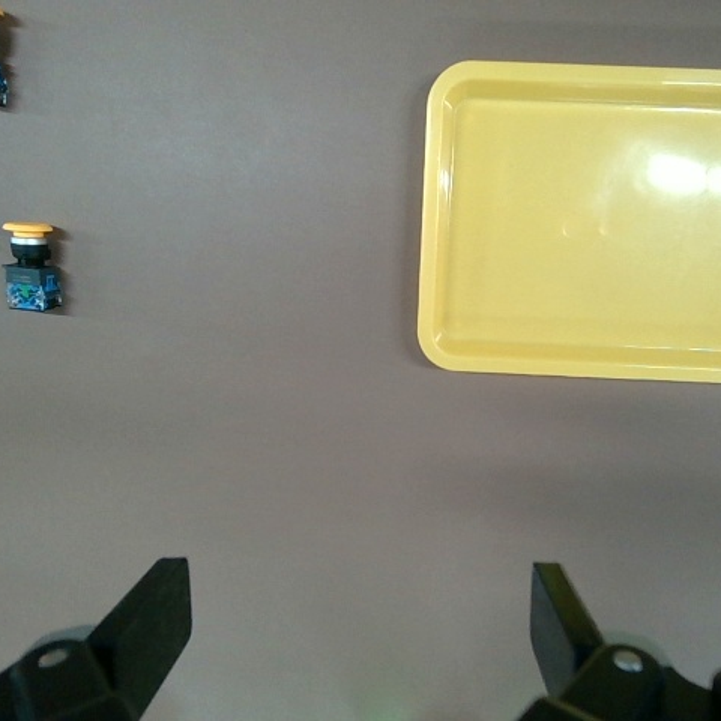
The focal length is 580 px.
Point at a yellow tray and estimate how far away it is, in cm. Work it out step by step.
Location: (619, 218)
Edge pixels: (615, 377), (628, 66)
Apparent span = √((628 − 615)² + (377 − 66)²) = 311 px
True span ≈ 26.7 cm
Distance = focal length × true span ÷ apparent span = 580 × 26.7 ÷ 311 = 49.8 cm
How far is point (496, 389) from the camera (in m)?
0.566
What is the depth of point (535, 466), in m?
0.581
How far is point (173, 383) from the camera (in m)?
0.577
